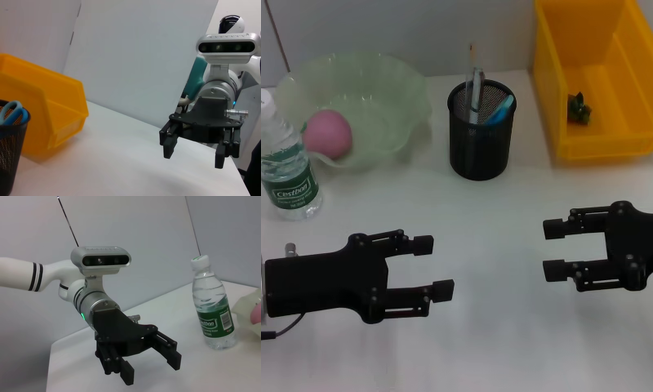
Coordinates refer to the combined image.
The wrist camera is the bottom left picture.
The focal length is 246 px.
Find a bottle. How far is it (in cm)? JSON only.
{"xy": [212, 306], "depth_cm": 44.1}
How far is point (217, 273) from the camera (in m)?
0.855
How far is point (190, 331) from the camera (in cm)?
58.3
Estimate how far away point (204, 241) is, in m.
0.856
